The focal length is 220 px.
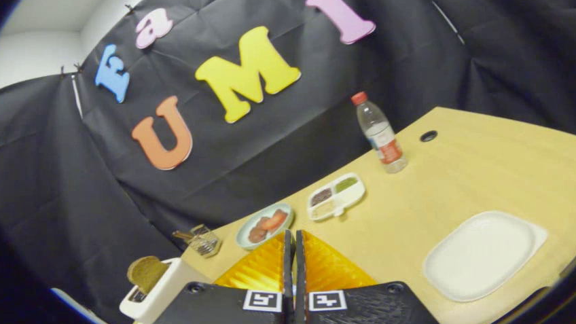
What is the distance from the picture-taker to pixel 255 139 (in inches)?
34.31

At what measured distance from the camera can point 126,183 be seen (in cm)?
87.4

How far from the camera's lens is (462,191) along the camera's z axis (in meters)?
0.285

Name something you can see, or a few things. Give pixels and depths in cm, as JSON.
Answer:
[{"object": "wooden table", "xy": [473, 171], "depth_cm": 29.6}]

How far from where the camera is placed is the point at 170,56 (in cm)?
77.0

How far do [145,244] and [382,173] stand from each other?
3.575 feet

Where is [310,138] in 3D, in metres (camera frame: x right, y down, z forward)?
(0.087, -0.104, 0.858)

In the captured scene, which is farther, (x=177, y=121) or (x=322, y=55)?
(x=177, y=121)

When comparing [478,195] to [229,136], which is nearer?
[478,195]

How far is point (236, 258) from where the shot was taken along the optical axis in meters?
0.572

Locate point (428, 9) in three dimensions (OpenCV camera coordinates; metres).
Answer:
(0.621, -0.753, 0.568)

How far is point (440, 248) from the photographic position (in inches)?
8.67

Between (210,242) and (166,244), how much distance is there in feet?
1.635

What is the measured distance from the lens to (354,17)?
67.0 cm

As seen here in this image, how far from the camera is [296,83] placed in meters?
0.798

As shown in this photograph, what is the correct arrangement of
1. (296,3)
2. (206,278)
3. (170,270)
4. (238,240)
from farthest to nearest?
(296,3) → (238,240) → (206,278) → (170,270)

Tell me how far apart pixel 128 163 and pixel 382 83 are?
1238 millimetres

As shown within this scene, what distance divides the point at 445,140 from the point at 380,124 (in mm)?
198
